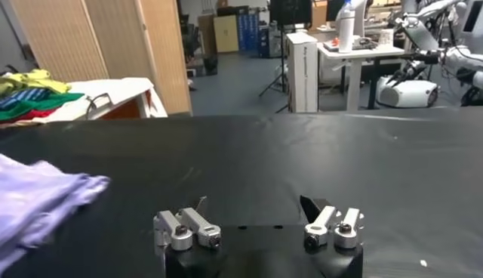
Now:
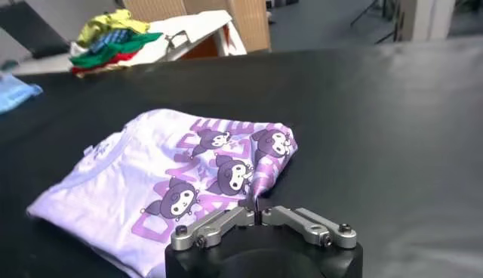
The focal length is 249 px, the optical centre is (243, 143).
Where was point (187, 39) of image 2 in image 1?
[109, 101]
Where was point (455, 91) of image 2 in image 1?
[296, 145]
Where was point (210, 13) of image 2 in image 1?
[132, 79]
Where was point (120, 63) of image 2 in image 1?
[34, 119]
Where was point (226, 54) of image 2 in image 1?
[148, 115]
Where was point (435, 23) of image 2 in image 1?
[308, 101]
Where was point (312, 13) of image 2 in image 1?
[228, 84]
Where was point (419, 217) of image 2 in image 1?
[265, 217]
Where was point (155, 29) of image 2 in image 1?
[77, 90]
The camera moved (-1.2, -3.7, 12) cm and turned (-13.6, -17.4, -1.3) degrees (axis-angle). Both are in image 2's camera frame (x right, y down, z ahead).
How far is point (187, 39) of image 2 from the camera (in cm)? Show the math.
Same point in image 1: (109, 101)
Lens distortion: small
Corrected for the turn = (109, 101) rotated by (13.6, 17.4, 1.3) degrees = (191, 42)
Parallax in x = 191 - 187 = 4 px, too small to triangulate
Estimated depth ≈ 93.0 cm
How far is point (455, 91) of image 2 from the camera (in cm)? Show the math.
Same point in image 1: (296, 145)
Lens distortion: small
Corrected for the turn = (296, 145) rotated by (13.6, 17.4, 1.3) degrees = (387, 83)
Parallax in x = 387 - 455 = -68 px
Pixels from centre = 387 - 243 = 144 px
Depth = (focal length × move right - pixels from centre × move ahead) / parallax = (249 × (-1.2) - 144 × 12) / (-68) = (-298.8 - 1728) / (-68) = -2026.8 / (-68) = 29.8 cm
